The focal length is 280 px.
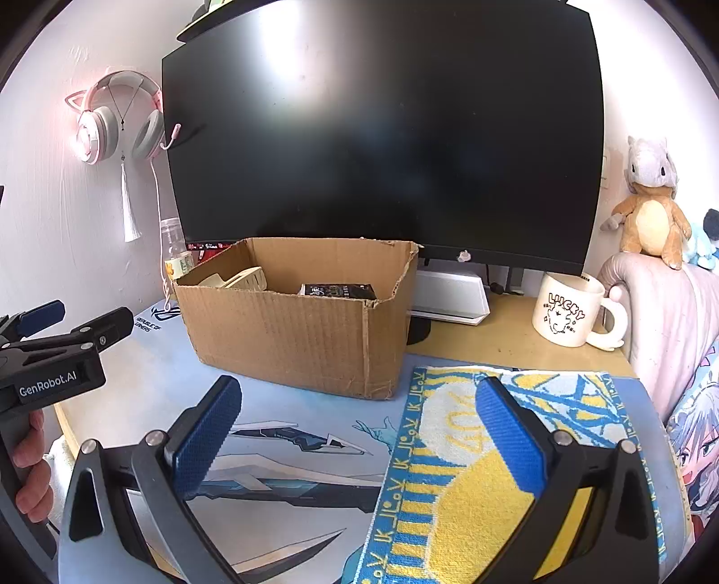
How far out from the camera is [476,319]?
13.42 inches

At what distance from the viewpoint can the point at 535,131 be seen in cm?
20.9

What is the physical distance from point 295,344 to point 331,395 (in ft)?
0.219

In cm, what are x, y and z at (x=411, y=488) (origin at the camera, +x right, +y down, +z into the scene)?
(3.8, 13.3, 15.9)

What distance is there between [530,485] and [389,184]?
29.8cm

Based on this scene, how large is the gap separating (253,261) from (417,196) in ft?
0.790

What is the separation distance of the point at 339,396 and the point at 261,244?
0.231 metres

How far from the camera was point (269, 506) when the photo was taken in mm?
146

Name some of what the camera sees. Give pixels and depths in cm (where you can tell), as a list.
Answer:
- yellow-blue towel [495,456]
- cream plastic holder [245,278]: 30.0 cm
- open cardboard box [296,341]: 21.7 cm
- black packet [337,289]
- large black monitor [382,134]: 26.1 cm
- plush toy [652,210]

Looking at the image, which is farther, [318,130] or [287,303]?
[318,130]

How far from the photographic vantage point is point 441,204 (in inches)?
11.30

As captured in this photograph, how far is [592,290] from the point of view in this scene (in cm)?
29.0

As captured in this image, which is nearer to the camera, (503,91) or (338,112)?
(503,91)

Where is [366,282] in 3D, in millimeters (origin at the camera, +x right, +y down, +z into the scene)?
(11, -21, 348)

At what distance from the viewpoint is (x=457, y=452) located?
0.599 ft

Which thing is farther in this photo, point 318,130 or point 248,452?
point 318,130

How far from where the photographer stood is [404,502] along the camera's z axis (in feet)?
0.490

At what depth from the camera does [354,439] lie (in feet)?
0.672
